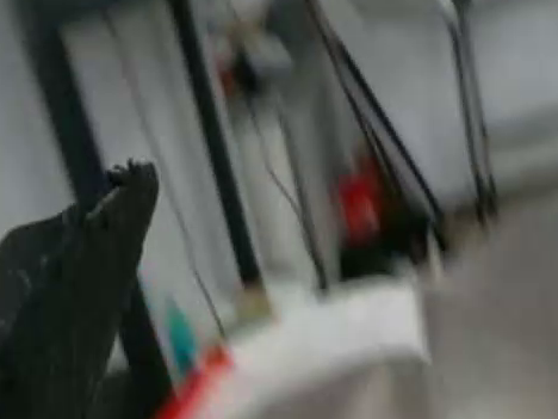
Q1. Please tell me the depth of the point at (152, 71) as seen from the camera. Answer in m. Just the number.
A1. 1.276

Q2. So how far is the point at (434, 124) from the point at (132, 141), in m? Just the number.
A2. 1.984

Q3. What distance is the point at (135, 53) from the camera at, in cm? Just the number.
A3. 121.9

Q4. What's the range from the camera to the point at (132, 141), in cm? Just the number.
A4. 117.4

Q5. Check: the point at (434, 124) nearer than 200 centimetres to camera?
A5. No

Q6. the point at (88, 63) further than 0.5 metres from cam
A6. Yes

